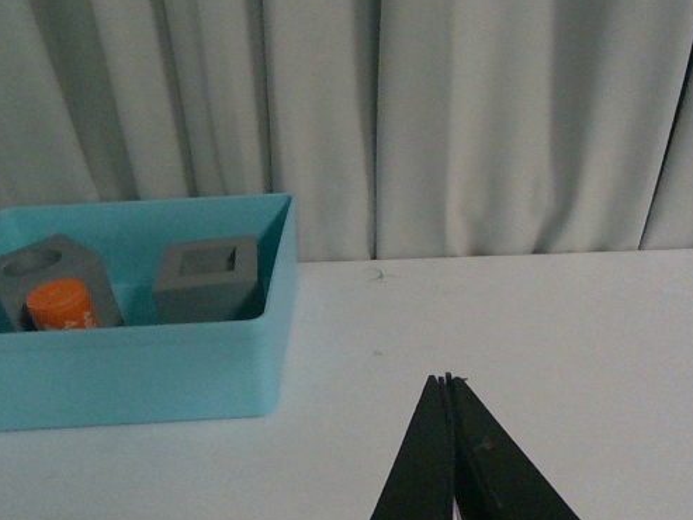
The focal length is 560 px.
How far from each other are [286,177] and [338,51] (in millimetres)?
144

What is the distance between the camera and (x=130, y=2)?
1.727 feet

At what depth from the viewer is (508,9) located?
52.6 cm

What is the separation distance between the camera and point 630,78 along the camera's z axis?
0.54 m

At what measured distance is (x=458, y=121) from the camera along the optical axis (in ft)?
1.89

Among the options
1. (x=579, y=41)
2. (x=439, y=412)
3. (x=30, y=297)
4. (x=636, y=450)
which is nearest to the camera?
(x=439, y=412)

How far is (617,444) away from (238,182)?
0.45 metres

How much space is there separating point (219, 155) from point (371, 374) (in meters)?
0.28

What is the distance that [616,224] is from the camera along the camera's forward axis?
64.0 cm

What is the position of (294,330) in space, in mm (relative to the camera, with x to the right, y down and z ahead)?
(-51, 71, 565)

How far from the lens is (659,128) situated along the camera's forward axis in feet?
1.84

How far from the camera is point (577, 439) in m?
0.42

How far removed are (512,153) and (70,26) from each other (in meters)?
0.47

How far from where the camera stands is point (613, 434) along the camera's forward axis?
0.43m

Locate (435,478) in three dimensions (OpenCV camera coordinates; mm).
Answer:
(12, 29, 72)

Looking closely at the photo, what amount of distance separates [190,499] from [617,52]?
54.2cm

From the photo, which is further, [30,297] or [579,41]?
[579,41]

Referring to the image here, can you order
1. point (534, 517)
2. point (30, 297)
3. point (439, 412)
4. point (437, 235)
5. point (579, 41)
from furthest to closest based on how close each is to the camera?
point (437, 235) → point (579, 41) → point (30, 297) → point (439, 412) → point (534, 517)

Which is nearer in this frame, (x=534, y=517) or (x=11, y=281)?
(x=534, y=517)

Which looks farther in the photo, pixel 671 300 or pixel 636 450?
pixel 671 300

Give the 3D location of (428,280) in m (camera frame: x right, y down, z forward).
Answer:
(0.093, 0.023, 0.632)

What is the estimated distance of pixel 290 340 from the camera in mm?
551

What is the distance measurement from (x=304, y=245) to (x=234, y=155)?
0.14 m
